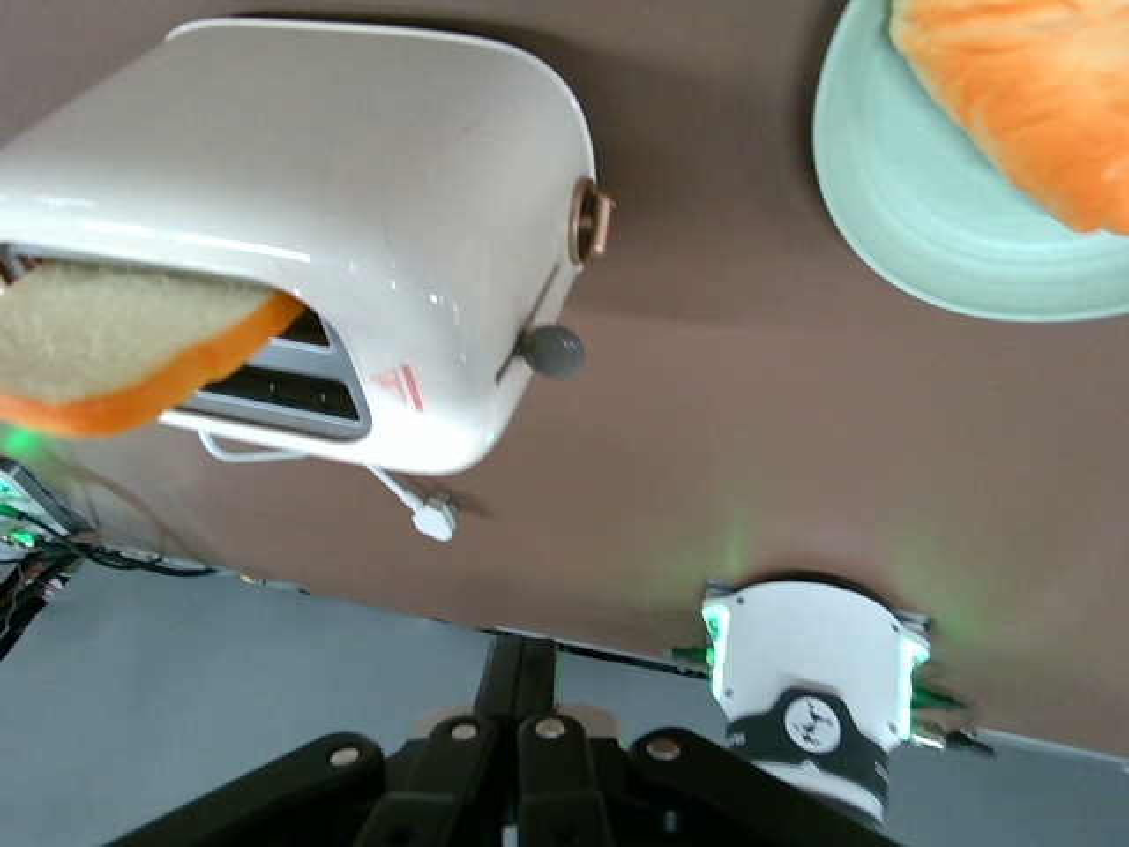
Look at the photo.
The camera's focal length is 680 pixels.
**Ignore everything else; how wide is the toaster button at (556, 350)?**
25 mm

